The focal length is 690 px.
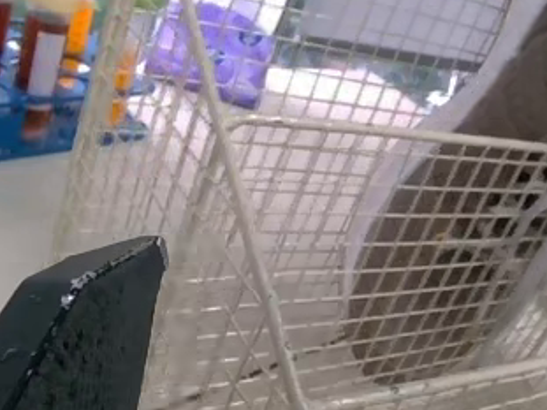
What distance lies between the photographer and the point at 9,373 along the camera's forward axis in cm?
6.5

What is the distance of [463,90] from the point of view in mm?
275

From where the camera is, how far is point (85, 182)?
31.5 centimetres

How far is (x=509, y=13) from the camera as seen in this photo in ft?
0.88

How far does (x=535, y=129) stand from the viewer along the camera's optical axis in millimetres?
265

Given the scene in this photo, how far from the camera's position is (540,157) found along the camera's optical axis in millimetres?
265

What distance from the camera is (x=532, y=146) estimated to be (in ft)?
0.83

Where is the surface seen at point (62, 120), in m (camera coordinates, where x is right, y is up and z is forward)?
(-0.135, 0.054, 0.457)

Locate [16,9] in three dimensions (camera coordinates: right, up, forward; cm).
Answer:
(-17.0, 13.0, 47.6)

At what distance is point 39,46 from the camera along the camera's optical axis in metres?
0.42

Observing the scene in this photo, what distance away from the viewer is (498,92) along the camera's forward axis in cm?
26.4

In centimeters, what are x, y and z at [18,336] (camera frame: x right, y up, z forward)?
(-2.5, -1.3, 6.9)
